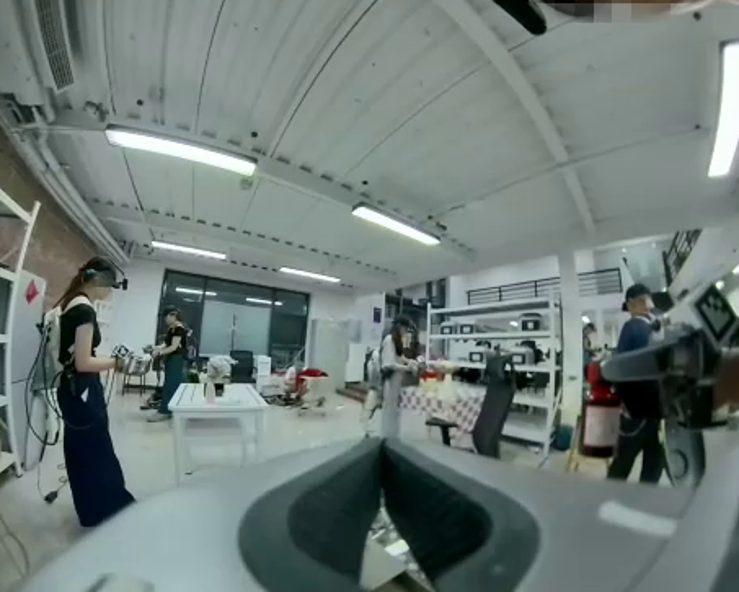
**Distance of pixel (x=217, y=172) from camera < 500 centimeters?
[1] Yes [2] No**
[1]

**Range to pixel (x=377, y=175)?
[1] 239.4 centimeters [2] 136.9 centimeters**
[1]

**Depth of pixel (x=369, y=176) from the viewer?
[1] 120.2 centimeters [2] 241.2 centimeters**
[2]

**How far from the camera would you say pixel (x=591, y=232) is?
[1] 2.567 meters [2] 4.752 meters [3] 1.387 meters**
[1]

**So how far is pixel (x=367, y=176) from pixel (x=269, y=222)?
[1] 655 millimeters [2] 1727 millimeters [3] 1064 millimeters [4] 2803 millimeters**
[2]

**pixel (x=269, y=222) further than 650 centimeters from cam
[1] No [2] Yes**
[1]

